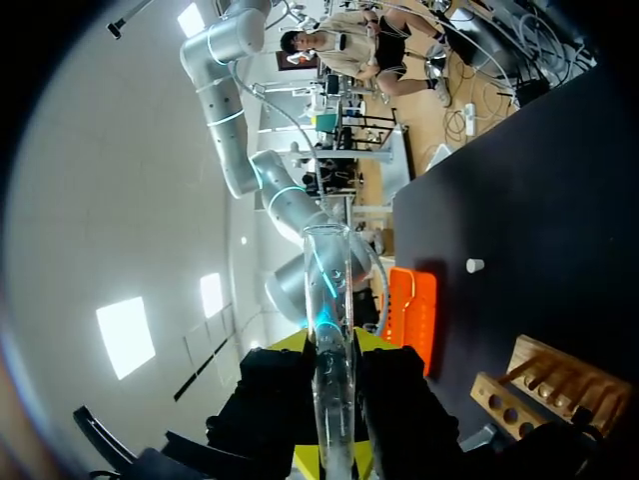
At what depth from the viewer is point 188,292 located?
7.254 feet

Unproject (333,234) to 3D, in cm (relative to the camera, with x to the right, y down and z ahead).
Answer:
(0.2, -0.8, 10.1)

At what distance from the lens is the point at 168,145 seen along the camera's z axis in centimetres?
167.5

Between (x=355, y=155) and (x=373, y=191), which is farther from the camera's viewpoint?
(x=373, y=191)

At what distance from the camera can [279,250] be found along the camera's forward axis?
5.241 metres

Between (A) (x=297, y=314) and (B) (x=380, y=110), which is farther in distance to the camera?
(B) (x=380, y=110)

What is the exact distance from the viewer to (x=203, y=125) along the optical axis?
238.9cm

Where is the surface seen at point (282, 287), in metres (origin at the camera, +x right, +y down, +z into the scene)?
(-0.076, 0.059, 0.329)

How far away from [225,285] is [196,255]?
1.070 metres

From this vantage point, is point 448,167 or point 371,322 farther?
point 371,322

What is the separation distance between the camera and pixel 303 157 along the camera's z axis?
2.073 m

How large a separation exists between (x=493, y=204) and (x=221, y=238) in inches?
151.26

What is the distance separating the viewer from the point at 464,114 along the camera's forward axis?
99.3 centimetres

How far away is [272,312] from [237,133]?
17.394ft

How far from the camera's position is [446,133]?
127.4 cm

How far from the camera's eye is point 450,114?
115.6 centimetres

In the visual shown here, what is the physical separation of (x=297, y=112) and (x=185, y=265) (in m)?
4.868
